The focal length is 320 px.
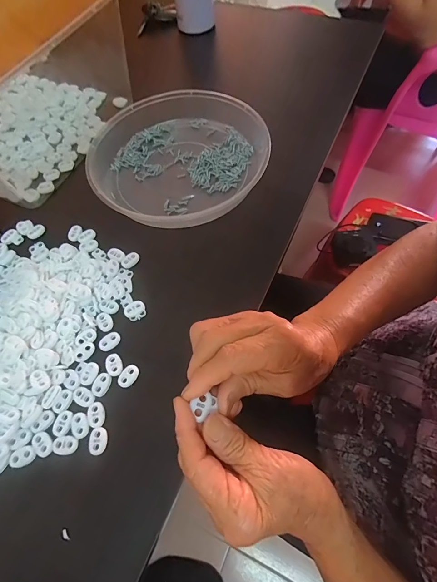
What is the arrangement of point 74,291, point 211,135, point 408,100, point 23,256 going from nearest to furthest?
point 74,291 → point 23,256 → point 211,135 → point 408,100

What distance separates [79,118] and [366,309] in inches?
20.15

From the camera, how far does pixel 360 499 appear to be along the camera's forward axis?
0.314 metres

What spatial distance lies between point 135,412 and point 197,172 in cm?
39.6

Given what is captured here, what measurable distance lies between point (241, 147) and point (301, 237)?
843 millimetres

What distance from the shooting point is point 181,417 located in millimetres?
217

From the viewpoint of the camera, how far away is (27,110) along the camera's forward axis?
52.8 centimetres

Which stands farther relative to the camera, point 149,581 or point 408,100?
point 408,100

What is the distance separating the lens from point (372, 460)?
0.293 m

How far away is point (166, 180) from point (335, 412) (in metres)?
0.367

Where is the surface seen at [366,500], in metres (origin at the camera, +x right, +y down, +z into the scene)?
(0.144, 0.204, 0.308)

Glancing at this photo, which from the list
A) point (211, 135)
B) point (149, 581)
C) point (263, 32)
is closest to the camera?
point (211, 135)

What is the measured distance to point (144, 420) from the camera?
20.98 inches

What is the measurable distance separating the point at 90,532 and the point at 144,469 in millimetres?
108

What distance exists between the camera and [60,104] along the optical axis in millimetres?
527

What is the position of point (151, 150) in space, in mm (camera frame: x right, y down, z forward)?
(-98, -206, 465)

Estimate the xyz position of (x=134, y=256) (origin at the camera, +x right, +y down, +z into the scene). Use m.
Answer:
(-0.099, -0.040, 0.373)

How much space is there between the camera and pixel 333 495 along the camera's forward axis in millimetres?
217

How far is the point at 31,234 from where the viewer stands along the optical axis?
0.404 metres

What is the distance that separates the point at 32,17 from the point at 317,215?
1033 millimetres

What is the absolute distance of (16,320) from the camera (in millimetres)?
320

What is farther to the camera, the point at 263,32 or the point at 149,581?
the point at 149,581
